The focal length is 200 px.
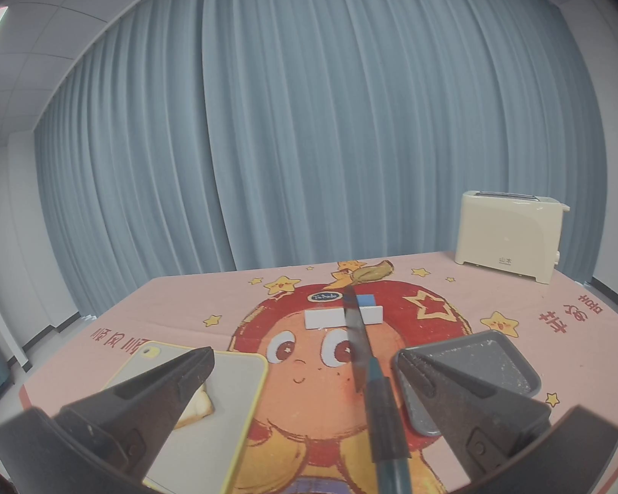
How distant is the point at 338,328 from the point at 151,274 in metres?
1.56

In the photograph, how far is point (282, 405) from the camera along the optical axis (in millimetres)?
170

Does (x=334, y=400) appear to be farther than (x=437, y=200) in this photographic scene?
No

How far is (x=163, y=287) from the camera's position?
20.00 inches

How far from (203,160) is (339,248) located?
0.85 meters

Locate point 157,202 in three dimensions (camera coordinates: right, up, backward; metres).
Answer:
(-0.933, 0.285, -1.020)

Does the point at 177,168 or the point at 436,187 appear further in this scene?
the point at 177,168

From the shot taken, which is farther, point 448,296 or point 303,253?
point 303,253

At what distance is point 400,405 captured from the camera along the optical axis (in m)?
0.15

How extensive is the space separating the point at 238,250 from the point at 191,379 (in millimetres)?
1014

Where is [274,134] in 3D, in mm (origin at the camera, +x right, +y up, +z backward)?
(-171, 559, -894)

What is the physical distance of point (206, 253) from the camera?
42.89 inches

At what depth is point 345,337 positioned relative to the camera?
254mm

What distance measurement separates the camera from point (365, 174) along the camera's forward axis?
2.843 feet

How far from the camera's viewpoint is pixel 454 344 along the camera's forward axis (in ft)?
0.62

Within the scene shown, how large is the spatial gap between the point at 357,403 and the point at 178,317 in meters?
0.38

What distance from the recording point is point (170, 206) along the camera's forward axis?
3.404 ft

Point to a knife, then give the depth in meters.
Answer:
(369, 372), 0.138 meters

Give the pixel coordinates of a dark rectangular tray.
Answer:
(466, 355)
